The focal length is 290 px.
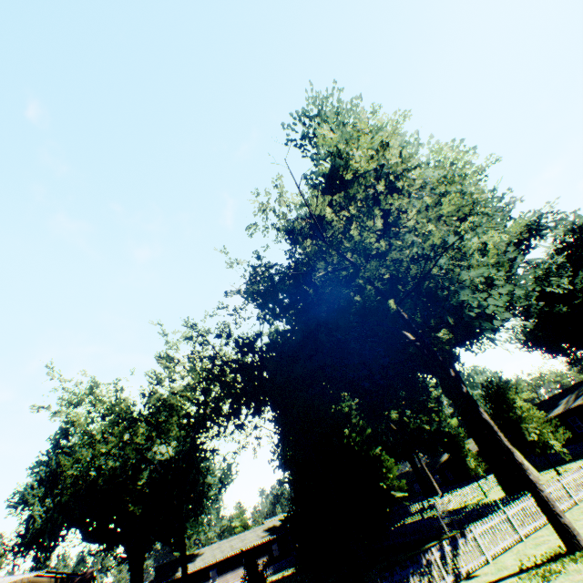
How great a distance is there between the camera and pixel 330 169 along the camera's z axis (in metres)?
22.4

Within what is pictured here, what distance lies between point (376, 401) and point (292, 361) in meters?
22.2

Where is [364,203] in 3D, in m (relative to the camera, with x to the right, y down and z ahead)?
(3.59, -4.30, 14.26)

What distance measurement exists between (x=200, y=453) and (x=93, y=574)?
120 feet

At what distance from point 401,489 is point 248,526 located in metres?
38.6

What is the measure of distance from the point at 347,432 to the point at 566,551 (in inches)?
1752

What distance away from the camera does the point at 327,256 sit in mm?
17188

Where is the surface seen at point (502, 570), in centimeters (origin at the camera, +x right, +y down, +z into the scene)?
(830, 1099, 1148)

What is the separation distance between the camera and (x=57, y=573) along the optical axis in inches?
851

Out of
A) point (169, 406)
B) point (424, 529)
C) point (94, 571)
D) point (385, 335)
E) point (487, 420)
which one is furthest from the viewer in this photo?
point (94, 571)

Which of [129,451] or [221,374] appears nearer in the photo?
[221,374]

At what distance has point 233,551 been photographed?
46.0m

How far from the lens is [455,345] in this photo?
3259cm

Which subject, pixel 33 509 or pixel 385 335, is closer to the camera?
pixel 385 335

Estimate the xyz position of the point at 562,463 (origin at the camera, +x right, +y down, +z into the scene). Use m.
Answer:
(31.20, 19.77, 33.56)

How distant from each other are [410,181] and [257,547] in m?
59.2

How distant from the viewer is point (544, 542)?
12.5 meters

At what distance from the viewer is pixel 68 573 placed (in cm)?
2339

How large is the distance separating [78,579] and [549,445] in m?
73.0

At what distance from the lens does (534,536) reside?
1384cm

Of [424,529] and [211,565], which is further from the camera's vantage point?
[211,565]

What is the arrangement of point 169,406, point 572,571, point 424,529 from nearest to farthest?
point 572,571, point 424,529, point 169,406

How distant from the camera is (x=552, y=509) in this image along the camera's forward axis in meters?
11.0
